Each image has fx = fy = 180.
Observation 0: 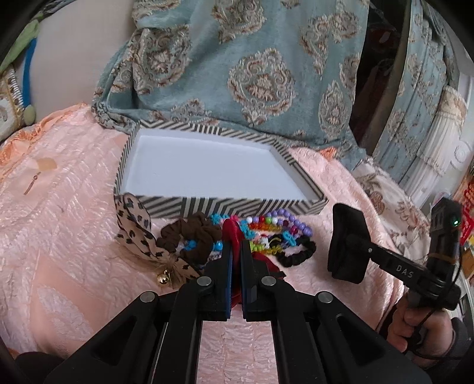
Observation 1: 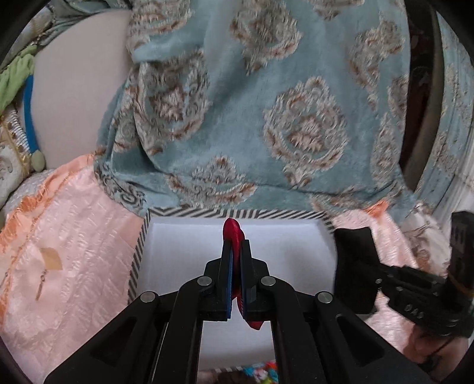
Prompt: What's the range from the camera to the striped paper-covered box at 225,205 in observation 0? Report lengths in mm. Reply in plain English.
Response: From where the picture was taken, the striped paper-covered box at 225,205 in observation 0 is about 219 millimeters away.

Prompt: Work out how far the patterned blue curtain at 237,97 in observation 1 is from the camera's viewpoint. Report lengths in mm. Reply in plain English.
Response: The patterned blue curtain at 237,97 in observation 1 sits 331 millimeters from the camera.

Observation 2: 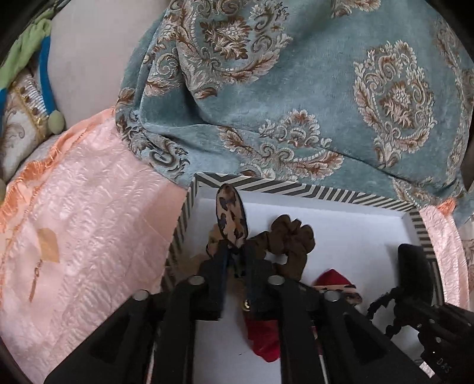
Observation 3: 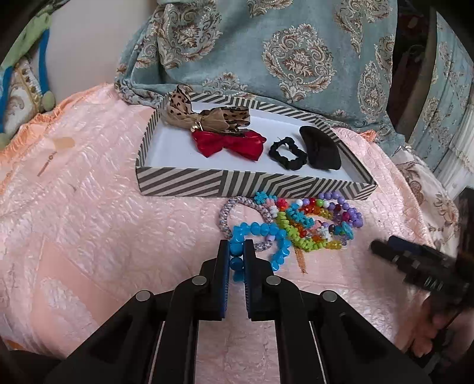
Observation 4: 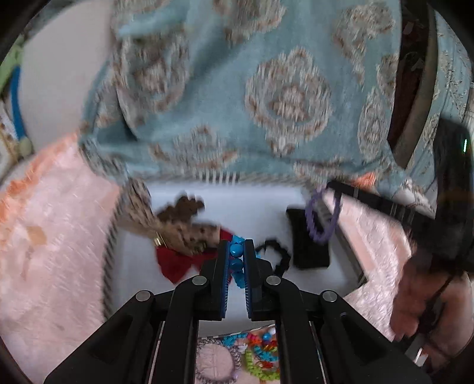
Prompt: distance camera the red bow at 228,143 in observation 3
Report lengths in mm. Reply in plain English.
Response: Along the camera's viewing axis, the red bow at 228,143 in observation 3 is 234 millimeters out.

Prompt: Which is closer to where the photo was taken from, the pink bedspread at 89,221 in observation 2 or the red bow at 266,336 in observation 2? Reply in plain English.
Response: Between the pink bedspread at 89,221 in observation 2 and the red bow at 266,336 in observation 2, the one that comes first in depth is the red bow.

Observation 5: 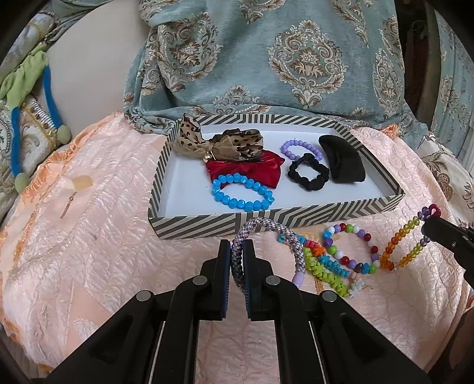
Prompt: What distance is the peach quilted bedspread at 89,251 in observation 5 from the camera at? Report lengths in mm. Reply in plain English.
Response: The z-distance from the camera to the peach quilted bedspread at 89,251 in observation 5 is 133 millimeters.

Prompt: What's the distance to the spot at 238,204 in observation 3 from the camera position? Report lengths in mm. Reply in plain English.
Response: Along the camera's viewing axis, the spot at 238,204 in observation 3 is 185 millimeters out.

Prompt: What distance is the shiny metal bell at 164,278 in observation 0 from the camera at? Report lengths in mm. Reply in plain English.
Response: The shiny metal bell at 164,278 in observation 0 has a depth from the camera of 146 millimeters.

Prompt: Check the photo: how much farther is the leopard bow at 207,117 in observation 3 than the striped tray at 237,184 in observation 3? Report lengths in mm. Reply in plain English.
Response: The difference in camera distance, the leopard bow at 207,117 in observation 3 minus the striped tray at 237,184 in observation 3, is 64 millimeters.

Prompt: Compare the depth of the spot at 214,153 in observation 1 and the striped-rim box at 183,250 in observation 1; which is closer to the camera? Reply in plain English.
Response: Comparing how far the spot at 214,153 in observation 1 and the striped-rim box at 183,250 in observation 1 are from the camera, the nearer is the striped-rim box at 183,250 in observation 1.

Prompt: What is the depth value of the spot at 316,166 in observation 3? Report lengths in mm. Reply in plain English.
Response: The camera is separated from the spot at 316,166 in observation 3 by 265 millimeters.

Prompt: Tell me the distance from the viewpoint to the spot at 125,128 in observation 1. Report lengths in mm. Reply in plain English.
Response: The distance from the camera to the spot at 125,128 in observation 1 is 295 millimeters.

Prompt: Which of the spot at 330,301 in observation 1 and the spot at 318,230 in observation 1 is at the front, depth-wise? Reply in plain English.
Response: Of the spot at 330,301 in observation 1 and the spot at 318,230 in observation 1, the lower depth value goes to the spot at 330,301 in observation 1.

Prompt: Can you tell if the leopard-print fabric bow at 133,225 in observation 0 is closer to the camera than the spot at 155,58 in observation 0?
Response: yes

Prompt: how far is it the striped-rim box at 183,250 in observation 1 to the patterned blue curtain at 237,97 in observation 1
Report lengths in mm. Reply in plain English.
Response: In the real scene, the striped-rim box at 183,250 in observation 1 and the patterned blue curtain at 237,97 in observation 1 are separated by 304 millimeters, point to point.

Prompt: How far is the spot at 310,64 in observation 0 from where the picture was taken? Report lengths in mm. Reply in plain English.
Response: The camera is separated from the spot at 310,64 in observation 0 by 408 millimeters.

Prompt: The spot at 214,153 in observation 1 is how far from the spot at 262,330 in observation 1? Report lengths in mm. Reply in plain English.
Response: The distance from the spot at 262,330 in observation 1 to the spot at 214,153 in observation 1 is 326 millimeters.

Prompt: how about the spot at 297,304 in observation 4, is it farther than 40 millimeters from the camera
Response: yes

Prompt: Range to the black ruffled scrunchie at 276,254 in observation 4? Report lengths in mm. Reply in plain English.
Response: The z-distance from the camera to the black ruffled scrunchie at 276,254 in observation 4 is 245 millimeters.

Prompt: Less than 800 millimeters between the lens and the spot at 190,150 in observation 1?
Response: yes

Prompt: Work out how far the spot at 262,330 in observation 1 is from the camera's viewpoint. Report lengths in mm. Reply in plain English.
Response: The spot at 262,330 in observation 1 is at a depth of 183 millimeters.

